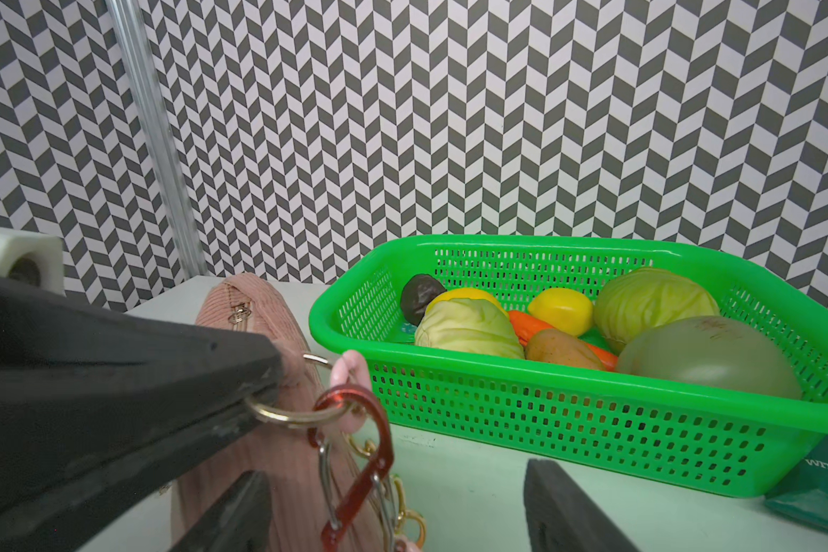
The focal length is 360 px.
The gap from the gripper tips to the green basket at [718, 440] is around 237 mm.
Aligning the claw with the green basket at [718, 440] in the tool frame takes 203 mm right and 89 mm down.
